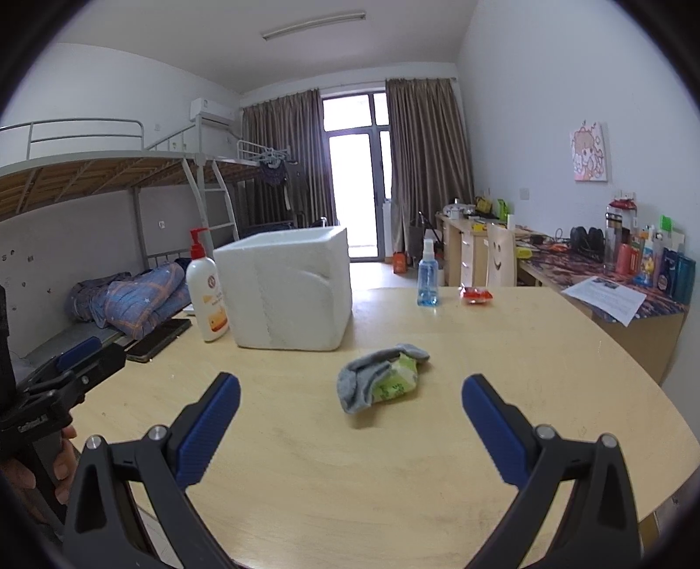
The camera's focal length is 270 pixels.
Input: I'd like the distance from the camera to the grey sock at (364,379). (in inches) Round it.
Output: Approximately 10 in.
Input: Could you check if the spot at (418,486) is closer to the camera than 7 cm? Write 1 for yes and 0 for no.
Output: 0
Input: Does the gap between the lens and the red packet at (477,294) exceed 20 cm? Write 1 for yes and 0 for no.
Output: 1
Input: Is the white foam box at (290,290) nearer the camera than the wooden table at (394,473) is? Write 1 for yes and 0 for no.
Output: 0
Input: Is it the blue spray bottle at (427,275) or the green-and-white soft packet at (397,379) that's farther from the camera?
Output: The blue spray bottle is deeper.
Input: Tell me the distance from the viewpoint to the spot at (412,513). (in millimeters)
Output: About 150 mm.
